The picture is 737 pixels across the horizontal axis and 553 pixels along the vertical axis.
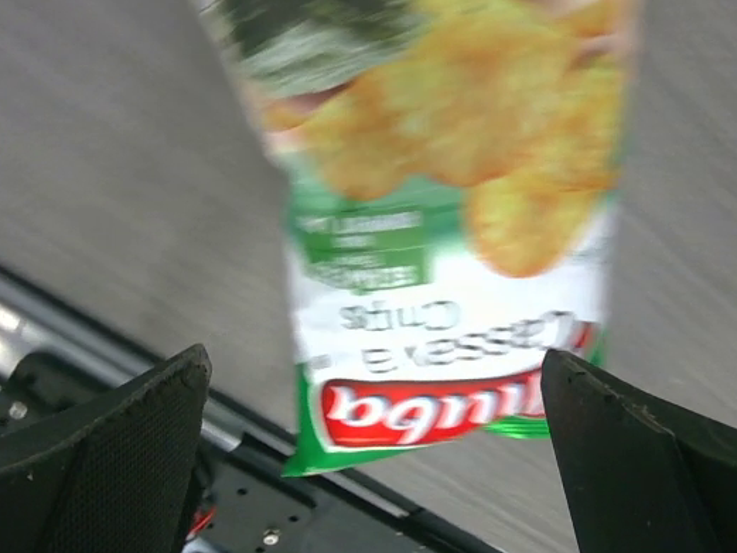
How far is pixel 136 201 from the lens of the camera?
281mm

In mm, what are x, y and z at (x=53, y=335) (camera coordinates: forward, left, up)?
(313, 175, -33)

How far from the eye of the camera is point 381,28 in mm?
170

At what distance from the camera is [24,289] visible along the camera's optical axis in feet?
1.001

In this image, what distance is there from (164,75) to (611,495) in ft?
0.802

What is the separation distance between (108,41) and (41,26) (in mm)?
28

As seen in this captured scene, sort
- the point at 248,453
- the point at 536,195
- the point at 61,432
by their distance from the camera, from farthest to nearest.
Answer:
1. the point at 248,453
2. the point at 536,195
3. the point at 61,432

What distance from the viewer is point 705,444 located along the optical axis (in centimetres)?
8.2

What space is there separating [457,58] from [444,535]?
0.333m

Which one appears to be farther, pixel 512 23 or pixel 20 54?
pixel 20 54

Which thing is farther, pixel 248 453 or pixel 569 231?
pixel 248 453

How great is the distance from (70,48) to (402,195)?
173 millimetres

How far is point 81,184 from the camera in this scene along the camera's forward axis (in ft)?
0.912

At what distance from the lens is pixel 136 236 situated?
0.289 metres

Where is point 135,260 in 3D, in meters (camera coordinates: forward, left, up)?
(0.295, 0.122, 0.008)

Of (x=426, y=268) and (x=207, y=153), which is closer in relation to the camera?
(x=426, y=268)

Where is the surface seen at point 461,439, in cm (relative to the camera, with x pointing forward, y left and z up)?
(34.3, -5.9, -10.2)

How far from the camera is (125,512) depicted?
3.96 inches

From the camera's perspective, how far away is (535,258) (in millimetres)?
203

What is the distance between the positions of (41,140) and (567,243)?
24.3 cm

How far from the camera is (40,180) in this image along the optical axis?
0.910 feet

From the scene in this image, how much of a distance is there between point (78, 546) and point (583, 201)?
7.20 inches

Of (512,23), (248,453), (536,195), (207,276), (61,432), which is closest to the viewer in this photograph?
(61,432)
